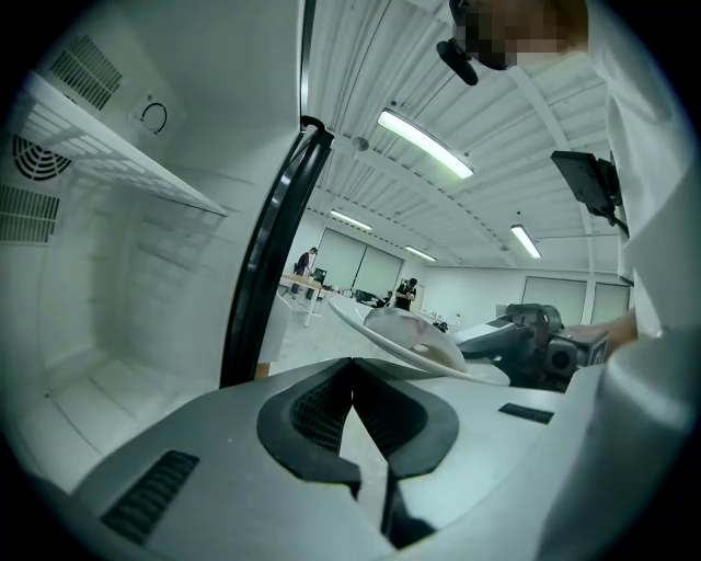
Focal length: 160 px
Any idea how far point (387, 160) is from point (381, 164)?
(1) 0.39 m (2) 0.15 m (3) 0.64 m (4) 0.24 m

4

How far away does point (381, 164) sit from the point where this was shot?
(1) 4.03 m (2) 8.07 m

1

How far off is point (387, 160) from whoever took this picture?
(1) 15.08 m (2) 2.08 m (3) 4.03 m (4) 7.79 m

3

